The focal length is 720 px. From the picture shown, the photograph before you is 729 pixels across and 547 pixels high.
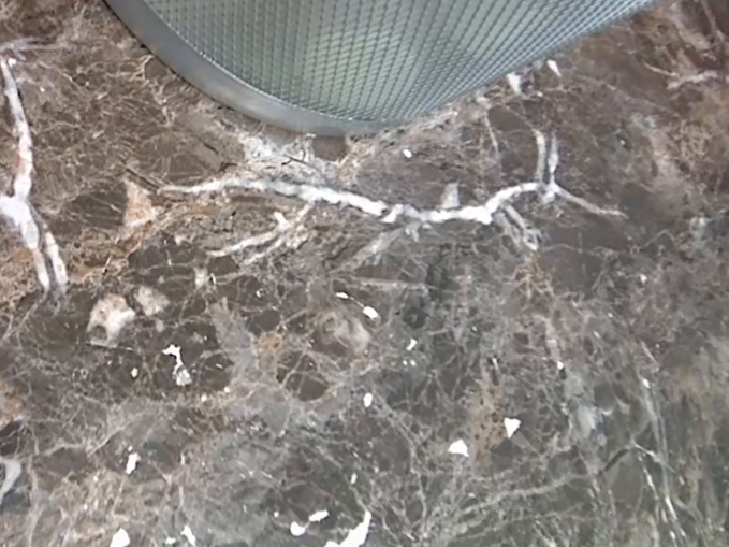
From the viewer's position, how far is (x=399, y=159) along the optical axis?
303mm

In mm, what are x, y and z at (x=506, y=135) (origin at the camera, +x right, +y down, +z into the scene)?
(55, -56, 347)

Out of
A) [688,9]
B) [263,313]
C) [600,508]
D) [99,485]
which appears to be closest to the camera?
[99,485]

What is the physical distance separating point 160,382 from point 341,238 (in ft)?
0.294

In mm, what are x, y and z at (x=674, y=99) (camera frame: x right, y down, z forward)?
(145, -84, 439)

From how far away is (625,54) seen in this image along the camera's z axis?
0.421 meters

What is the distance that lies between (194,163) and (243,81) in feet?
0.099

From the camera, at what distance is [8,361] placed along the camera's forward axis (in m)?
0.185

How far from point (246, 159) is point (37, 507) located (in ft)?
0.425

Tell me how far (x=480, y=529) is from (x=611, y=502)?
6.9cm

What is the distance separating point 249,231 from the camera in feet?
0.816

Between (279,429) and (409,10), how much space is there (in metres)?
0.124

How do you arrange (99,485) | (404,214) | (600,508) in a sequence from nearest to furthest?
(99,485) < (404,214) < (600,508)

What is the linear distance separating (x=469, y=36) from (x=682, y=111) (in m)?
0.246

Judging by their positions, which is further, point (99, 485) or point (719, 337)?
point (719, 337)

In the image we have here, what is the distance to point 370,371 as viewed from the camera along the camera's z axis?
26.9cm

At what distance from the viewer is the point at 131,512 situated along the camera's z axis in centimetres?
20.0

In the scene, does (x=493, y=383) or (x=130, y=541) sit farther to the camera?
(x=493, y=383)

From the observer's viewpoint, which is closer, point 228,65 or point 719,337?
point 228,65

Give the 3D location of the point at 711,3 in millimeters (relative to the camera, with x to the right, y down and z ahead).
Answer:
(180, -143, 489)

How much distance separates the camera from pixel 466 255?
314 mm

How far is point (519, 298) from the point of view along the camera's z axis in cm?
32.7

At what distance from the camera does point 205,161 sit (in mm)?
243
